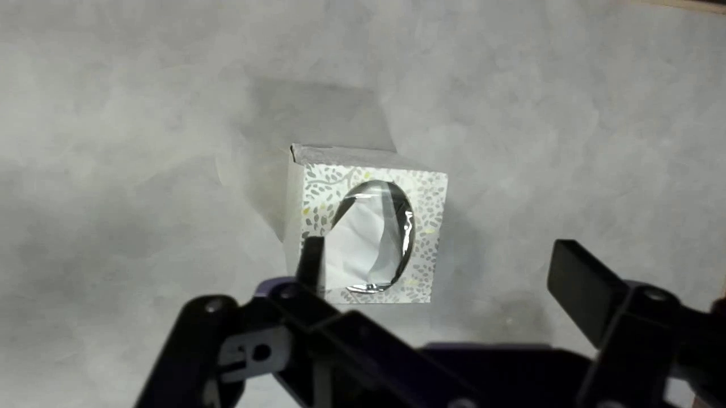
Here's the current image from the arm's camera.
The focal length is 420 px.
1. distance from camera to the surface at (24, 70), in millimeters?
around 351 millimeters
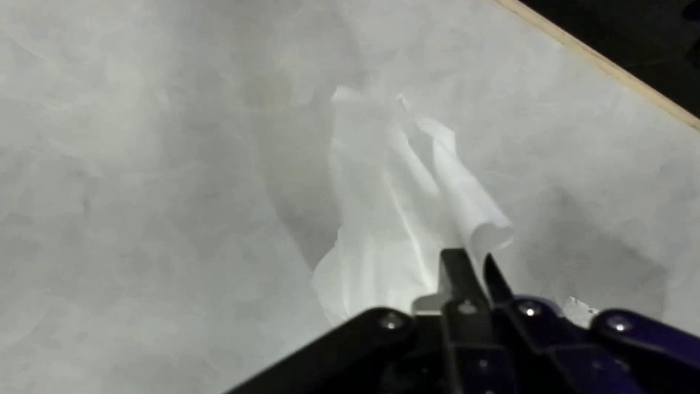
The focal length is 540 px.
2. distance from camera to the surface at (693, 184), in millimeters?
around 462 millimeters
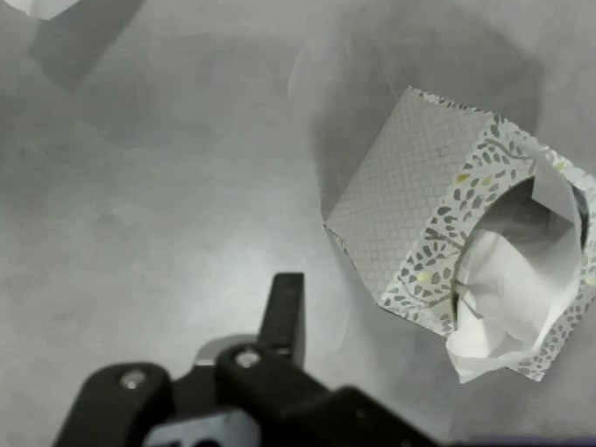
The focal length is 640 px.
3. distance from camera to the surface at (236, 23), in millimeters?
around 391 millimeters
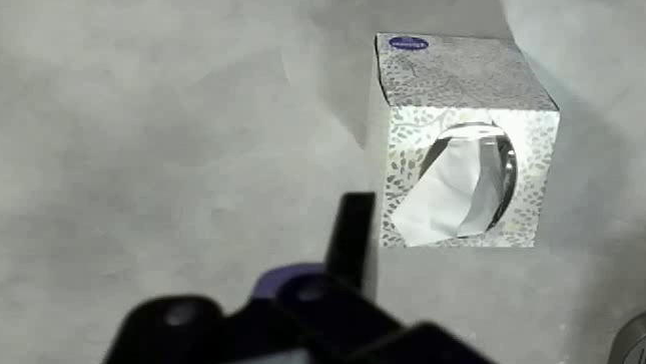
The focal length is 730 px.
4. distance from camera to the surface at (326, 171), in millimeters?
around 633 millimeters
